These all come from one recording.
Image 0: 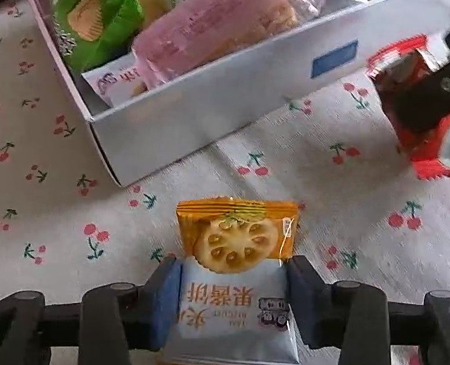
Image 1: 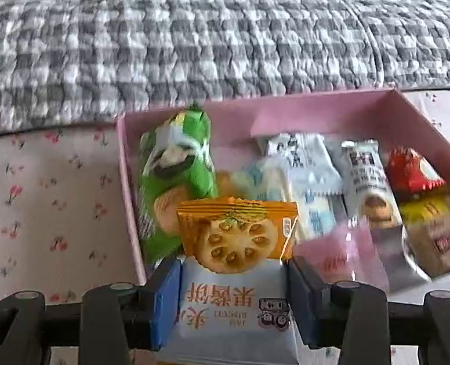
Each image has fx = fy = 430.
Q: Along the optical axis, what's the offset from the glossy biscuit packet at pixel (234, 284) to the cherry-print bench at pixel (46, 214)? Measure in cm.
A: ~16.6 centimeters
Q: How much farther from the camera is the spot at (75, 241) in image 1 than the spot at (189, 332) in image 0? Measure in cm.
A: 15.8 centimeters
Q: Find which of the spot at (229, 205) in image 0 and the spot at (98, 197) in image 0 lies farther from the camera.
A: the spot at (98, 197) in image 0
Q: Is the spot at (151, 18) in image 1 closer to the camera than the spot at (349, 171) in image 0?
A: no
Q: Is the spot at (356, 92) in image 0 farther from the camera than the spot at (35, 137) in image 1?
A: no
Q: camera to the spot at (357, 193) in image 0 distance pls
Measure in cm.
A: ~18.4 centimeters
